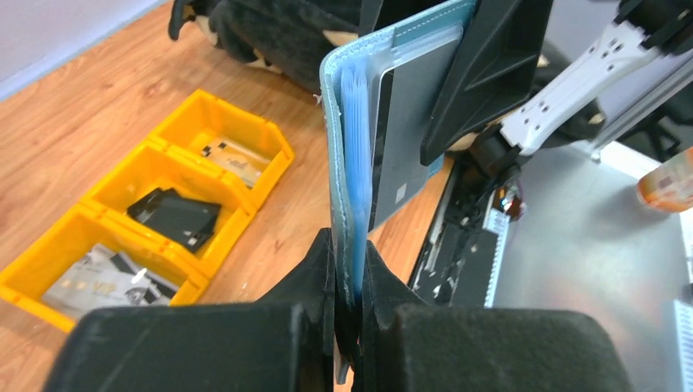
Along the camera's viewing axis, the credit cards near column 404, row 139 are 159 millimetres out.
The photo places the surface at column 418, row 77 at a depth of 142 millimetres.
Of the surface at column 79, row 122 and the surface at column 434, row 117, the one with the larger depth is the surface at column 79, row 122.
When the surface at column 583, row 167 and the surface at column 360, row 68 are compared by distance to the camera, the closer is the surface at column 360, row 68.
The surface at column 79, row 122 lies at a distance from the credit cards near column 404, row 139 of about 627 millimetres.
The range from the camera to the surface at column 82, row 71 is 618 millimetres.
